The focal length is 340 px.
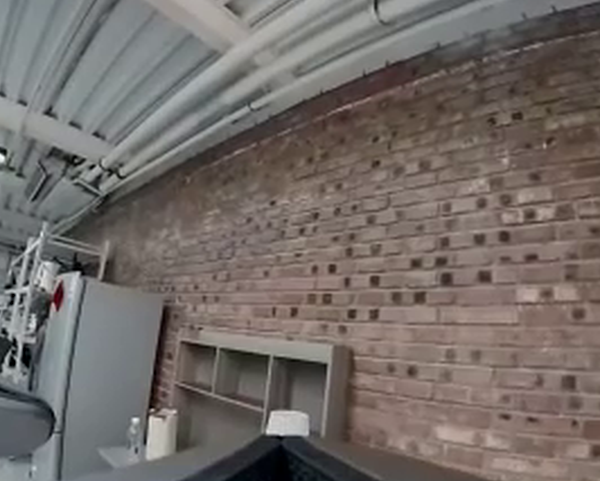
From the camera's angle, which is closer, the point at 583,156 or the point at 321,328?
the point at 583,156

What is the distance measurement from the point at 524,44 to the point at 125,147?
2260mm

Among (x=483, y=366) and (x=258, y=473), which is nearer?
(x=258, y=473)

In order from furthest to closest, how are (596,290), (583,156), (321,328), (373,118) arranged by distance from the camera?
(373,118)
(321,328)
(583,156)
(596,290)

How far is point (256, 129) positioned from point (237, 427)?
5.043 ft

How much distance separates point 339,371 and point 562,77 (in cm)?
122.7

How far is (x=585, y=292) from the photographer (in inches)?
30.08

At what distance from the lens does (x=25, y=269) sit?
2.602 m

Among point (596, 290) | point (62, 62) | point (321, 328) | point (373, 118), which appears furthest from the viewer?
point (62, 62)

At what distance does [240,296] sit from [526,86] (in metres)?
1.426

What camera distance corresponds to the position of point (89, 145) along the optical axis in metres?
2.619

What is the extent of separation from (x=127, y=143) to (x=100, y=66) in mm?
539

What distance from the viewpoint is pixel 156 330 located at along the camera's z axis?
1.807 m

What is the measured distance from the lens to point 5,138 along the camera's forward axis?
259.2cm

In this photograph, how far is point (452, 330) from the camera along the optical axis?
37.75 inches

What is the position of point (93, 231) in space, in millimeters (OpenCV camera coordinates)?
(-2199, -128, 3317)

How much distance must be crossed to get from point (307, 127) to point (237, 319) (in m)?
0.970

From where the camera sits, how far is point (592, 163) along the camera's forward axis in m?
0.836

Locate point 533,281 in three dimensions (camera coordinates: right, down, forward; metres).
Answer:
(0.653, 0.102, 0.860)

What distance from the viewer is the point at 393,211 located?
121.1 centimetres

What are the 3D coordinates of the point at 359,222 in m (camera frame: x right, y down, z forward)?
(0.225, -0.069, 1.287)

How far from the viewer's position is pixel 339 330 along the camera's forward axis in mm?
1196
